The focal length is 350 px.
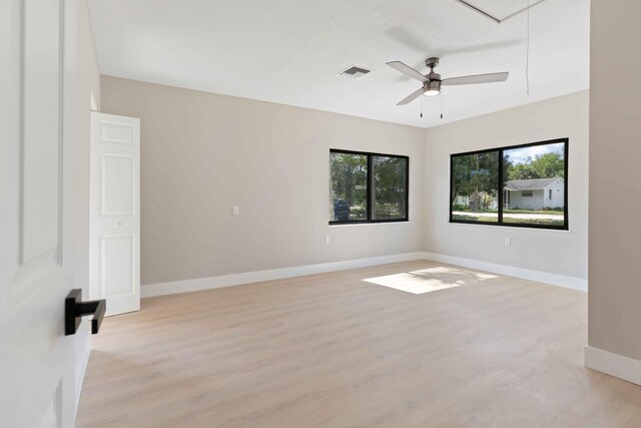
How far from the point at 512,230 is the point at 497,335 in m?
2.92

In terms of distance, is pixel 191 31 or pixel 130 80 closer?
pixel 191 31

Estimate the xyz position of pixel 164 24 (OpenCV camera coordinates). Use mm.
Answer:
(-1334, -1622, 2963)

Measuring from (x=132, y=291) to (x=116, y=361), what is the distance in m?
1.27

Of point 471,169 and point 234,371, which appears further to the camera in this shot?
point 471,169

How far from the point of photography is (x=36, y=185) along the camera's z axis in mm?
560

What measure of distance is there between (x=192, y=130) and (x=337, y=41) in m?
2.33

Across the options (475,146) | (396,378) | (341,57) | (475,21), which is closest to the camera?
(396,378)

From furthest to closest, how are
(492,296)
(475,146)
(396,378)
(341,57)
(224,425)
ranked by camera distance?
(475,146) > (492,296) > (341,57) > (396,378) > (224,425)

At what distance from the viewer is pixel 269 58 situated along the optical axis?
11.9 feet

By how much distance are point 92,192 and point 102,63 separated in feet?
4.67

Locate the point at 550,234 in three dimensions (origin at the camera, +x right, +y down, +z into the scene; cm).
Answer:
(333, 29, 501)

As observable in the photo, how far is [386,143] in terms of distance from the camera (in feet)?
21.2

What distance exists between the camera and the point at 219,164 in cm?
477

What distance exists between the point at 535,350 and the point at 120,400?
3.03m

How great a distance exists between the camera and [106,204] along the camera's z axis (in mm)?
3531

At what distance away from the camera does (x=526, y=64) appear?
3.75 metres

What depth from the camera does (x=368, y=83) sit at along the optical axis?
4.34 meters

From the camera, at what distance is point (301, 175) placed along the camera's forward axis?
5484 mm

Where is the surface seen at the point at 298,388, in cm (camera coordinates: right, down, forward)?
(-14, 113, 224)

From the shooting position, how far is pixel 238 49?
341 centimetres

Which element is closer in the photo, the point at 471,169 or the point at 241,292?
the point at 241,292

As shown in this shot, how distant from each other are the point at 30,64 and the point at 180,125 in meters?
4.30
